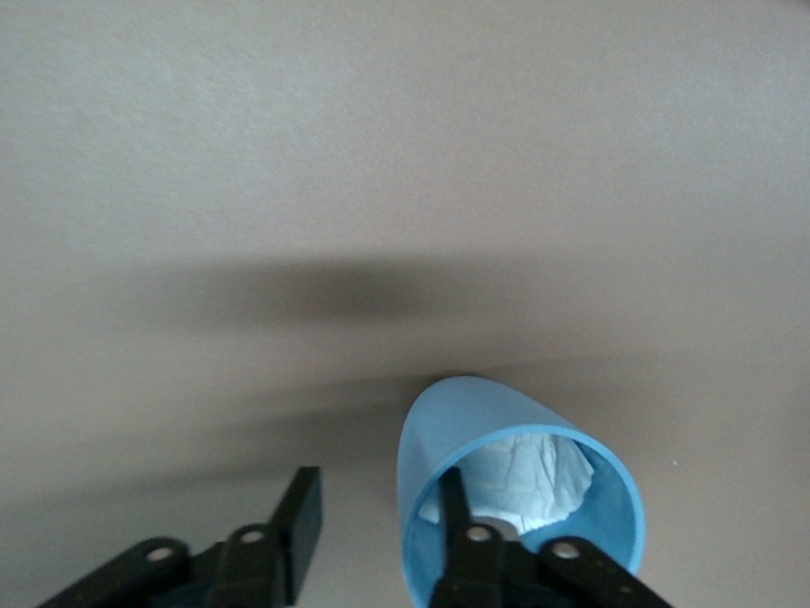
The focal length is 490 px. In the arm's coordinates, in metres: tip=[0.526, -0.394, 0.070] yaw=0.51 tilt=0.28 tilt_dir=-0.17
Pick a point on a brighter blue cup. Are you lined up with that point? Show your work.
Brighter blue cup: at (465, 412)
Spot straight below the gripper: (350, 389)
Offset right in the image ~ 0.038 m
Offset up in the image ~ 0.015 m, ignoring height (the point only appears below the landing spot because of the viewpoint)
Image right, in the arm's axes = (cos(yaw), sin(yaw)) = (cos(0.51), sin(0.51)) = (0.873, 0.488)
Image up, in the arm's axes = (-sin(yaw), cos(yaw)) = (-0.488, 0.873)
Move = offset right * image right + offset up * image up = 0.038 * (0.873, 0.488) + 0.015 * (-0.488, 0.873) = (0.026, 0.032) m
Goal = tip + move = (0.526, -0.394) + (0.026, 0.032) = (0.552, -0.362) m
Distance to move = sqrt(0.026**2 + 0.032**2) = 0.041 m
Lined up (within 0.02 m)? 0.041 >= 0.02, so no
